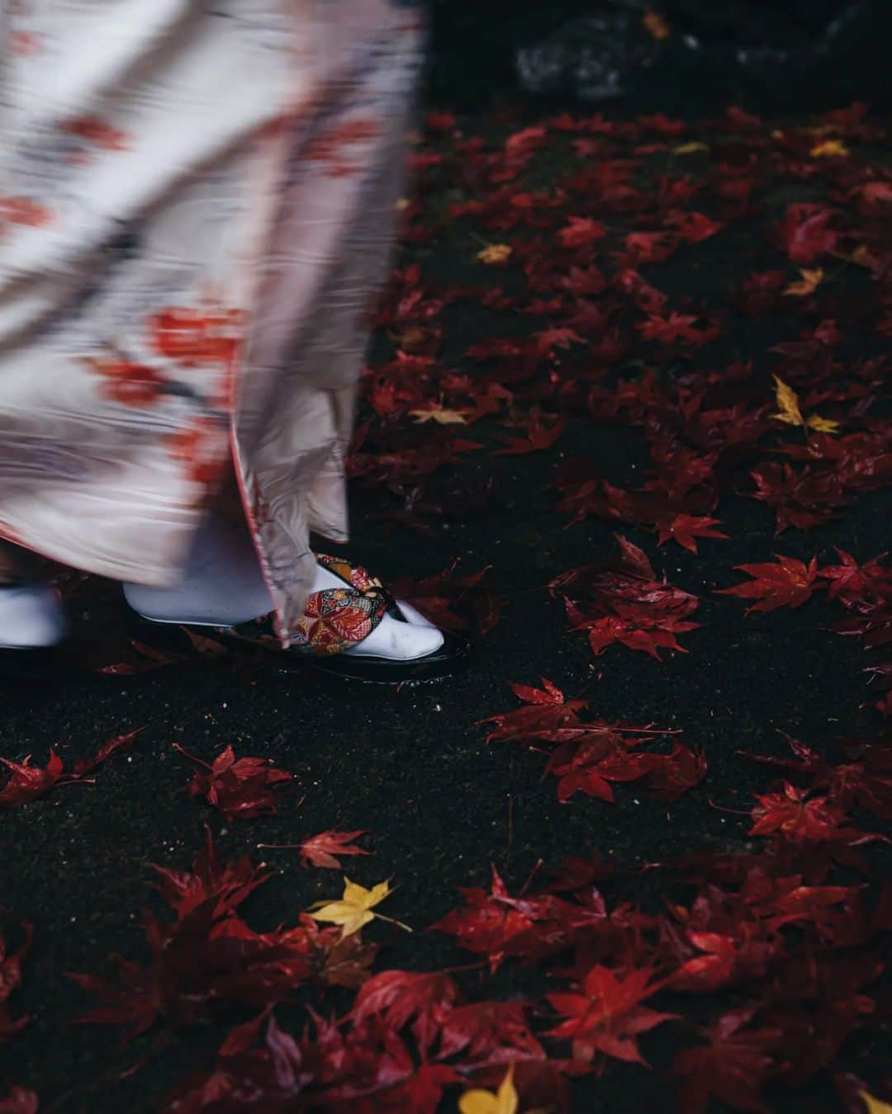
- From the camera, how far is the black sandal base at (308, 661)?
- 118.3 centimetres.
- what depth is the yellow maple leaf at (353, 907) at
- 100.2 centimetres.
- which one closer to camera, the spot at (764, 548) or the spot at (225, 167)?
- The spot at (225, 167).
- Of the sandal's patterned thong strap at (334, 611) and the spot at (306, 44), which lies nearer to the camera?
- The spot at (306, 44).
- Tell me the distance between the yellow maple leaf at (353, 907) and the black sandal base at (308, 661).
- 23.0 centimetres.
